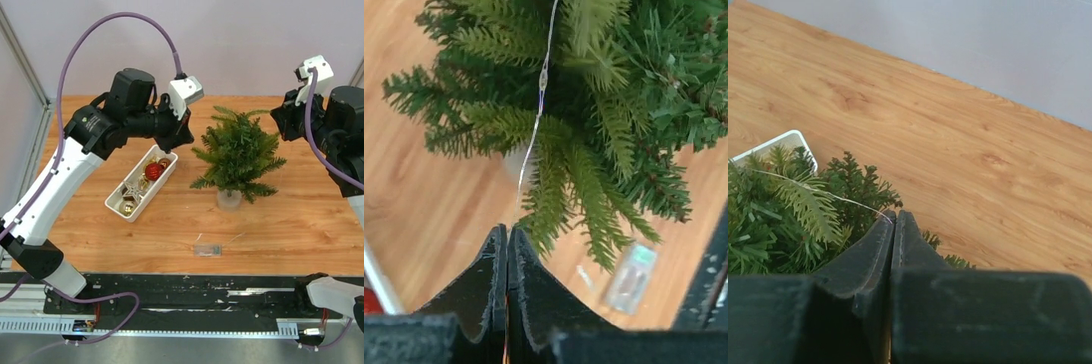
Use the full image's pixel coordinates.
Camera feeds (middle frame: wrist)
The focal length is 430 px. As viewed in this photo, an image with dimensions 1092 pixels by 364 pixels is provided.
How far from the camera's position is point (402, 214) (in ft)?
1.597

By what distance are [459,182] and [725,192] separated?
0.320 meters

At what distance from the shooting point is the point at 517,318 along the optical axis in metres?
0.076

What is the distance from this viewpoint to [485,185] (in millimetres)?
504

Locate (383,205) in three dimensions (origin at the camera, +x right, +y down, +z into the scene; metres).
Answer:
(-0.190, 0.027, 0.486)

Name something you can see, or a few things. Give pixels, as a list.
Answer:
- thin wire [544, 72]

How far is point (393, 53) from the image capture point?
0.521 m

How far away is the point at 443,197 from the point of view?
19.52 inches

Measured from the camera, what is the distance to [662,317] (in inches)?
19.68

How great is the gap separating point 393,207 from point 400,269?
7.3cm

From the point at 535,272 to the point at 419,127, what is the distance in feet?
1.447

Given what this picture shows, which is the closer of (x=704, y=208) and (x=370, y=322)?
(x=370, y=322)

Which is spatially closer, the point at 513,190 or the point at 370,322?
the point at 370,322

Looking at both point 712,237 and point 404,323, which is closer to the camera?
point 404,323

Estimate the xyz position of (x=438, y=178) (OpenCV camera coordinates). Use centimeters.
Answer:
(-12.8, -0.4, 49.9)

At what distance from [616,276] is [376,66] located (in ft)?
1.258

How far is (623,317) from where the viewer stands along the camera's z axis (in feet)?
1.623

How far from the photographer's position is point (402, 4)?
0.535 m
